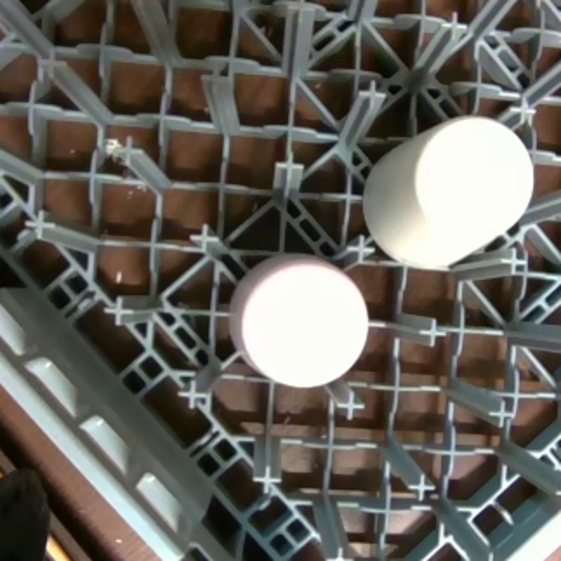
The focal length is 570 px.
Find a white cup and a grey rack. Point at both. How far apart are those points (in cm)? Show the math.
White cup: at (448, 184), depth ~ 25.7 cm
Grey rack: at (101, 346), depth ~ 34.5 cm
Offset in the image plane ~ 20.8 cm
Depth offset = 34.5 - 25.7 = 8.8 cm
Straight-line distance = sqrt(offset in the image plane**2 + depth offset**2) = sqrt(20.8**2 + 8.8**2) = 22.6 cm
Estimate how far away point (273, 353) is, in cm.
25.1
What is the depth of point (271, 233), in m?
0.346
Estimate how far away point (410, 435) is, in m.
0.363
